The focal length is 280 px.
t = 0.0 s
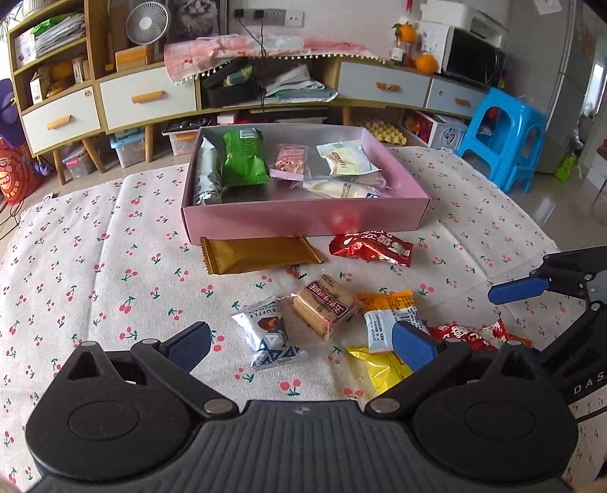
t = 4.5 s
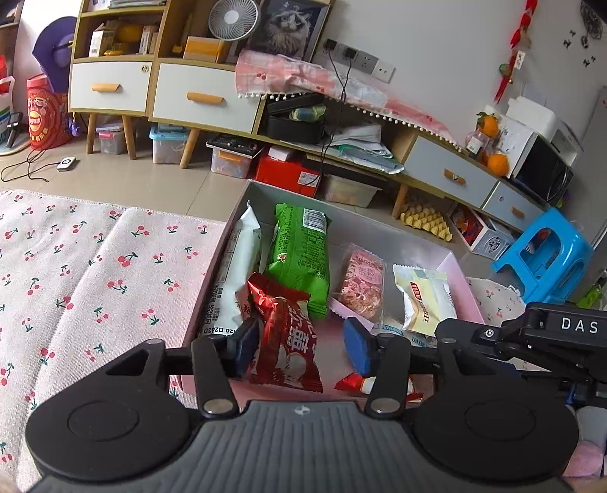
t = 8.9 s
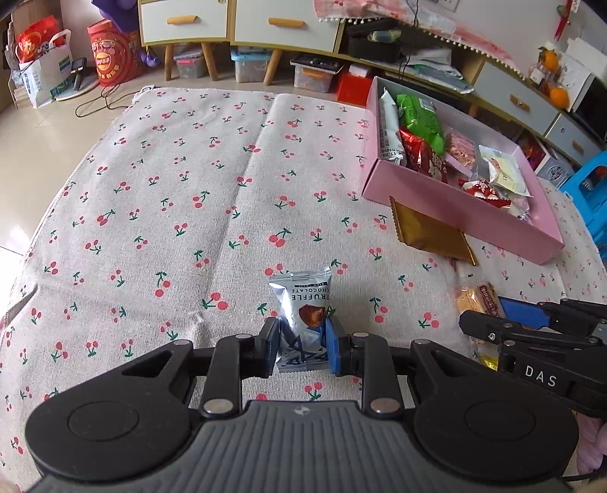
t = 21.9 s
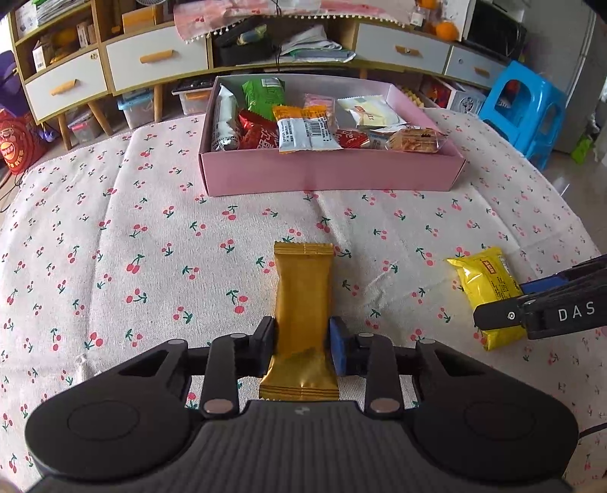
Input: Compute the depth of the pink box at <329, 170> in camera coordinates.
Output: 230 millimeters
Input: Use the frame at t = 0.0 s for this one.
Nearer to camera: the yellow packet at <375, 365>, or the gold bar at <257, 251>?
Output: the yellow packet
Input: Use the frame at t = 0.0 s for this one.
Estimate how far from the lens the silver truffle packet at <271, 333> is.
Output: 187 millimeters
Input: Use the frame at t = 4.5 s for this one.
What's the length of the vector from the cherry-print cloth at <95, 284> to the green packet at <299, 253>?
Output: 164 millimeters
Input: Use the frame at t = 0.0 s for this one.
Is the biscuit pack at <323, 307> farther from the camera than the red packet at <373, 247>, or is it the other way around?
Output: the red packet
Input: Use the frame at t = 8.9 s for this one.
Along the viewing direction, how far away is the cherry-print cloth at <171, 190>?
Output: 221 millimeters
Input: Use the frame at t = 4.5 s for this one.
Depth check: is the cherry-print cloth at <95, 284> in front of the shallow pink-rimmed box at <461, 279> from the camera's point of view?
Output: yes
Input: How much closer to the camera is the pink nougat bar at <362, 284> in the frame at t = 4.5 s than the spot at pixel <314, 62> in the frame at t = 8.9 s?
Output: 636 millimeters
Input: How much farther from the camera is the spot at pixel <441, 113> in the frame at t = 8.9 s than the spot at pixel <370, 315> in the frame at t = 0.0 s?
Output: 110 millimeters
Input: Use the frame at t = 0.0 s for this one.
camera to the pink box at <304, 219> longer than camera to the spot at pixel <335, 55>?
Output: no
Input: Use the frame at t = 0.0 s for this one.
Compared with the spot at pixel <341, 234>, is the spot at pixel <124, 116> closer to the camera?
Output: no
